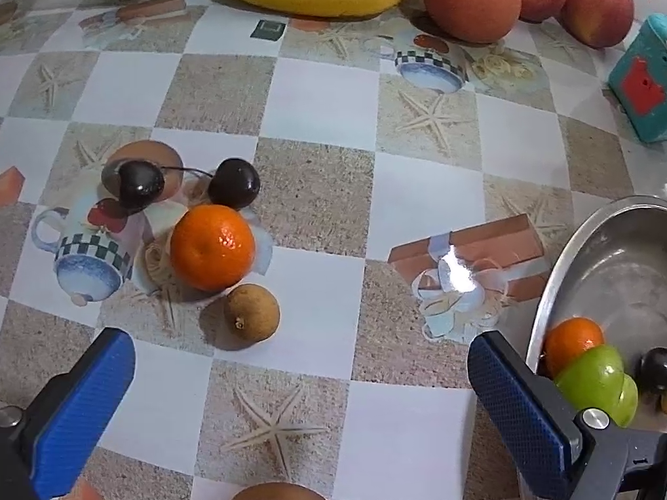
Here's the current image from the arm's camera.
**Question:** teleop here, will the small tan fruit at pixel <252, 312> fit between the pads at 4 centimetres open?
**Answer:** yes

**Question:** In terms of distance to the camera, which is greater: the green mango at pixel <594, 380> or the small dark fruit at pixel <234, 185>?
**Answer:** the small dark fruit

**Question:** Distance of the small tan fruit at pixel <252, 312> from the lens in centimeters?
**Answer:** 17.0 centimetres

